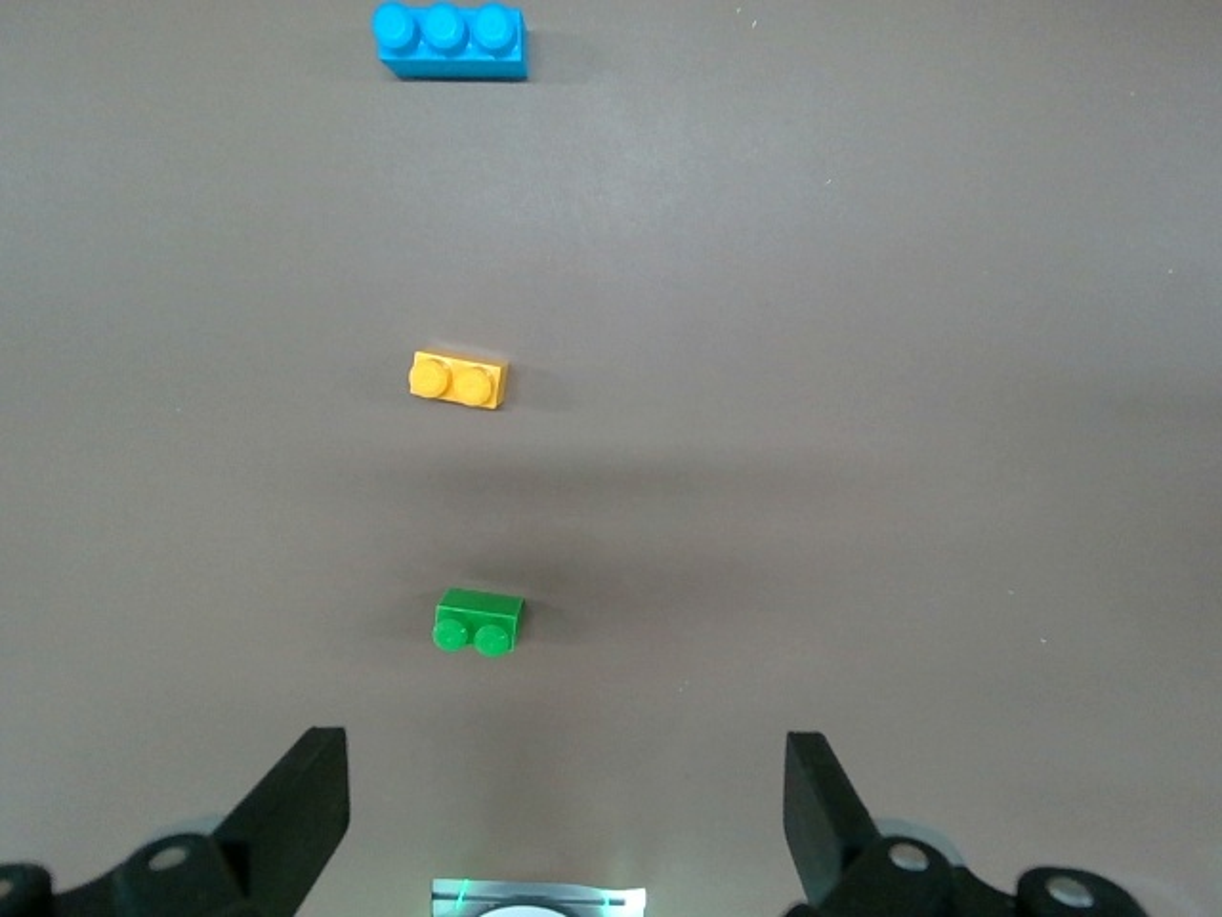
How wide should I open the fingers to get around the green two-stud brick at column 478, row 623? Reply in plain English.
Answer: 6.4 centimetres
Tell me the distance between the yellow block at column 459, row 381 and the green two-stud brick at column 478, row 623. Reply in plain English.
Answer: I'd say 18.8 centimetres.
Need the farther of the green two-stud brick at column 478, row 623 and the blue three-stud brick at column 451, row 39 from the camera. Reply in plain English.
Answer: Farther: the green two-stud brick
